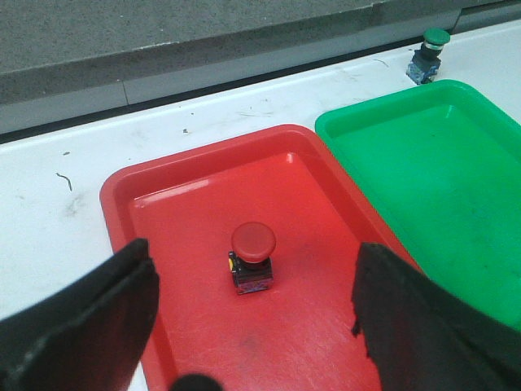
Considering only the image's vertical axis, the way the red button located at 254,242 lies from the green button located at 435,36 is down.
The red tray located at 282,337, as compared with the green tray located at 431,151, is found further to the left in the image.
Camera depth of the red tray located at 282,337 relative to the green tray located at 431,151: closer.
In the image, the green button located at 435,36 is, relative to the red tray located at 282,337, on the right.
